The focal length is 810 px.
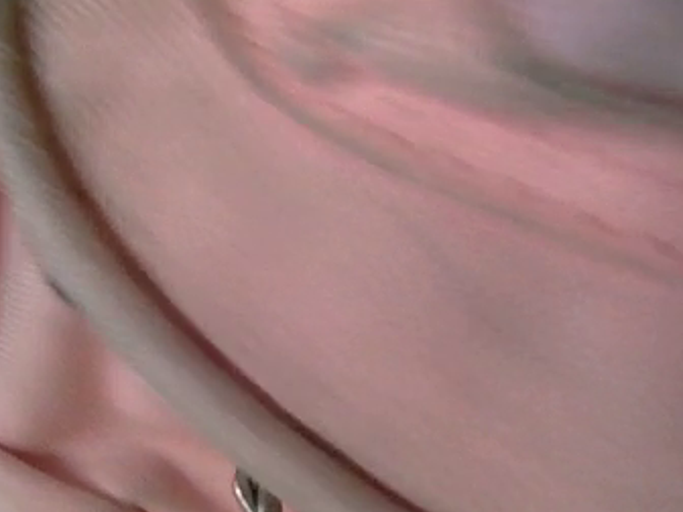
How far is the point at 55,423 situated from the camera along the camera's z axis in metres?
0.105

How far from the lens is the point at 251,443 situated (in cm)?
6.2

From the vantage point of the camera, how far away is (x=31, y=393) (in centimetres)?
10.5

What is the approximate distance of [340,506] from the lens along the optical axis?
6.0cm

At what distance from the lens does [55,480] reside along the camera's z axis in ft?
0.348
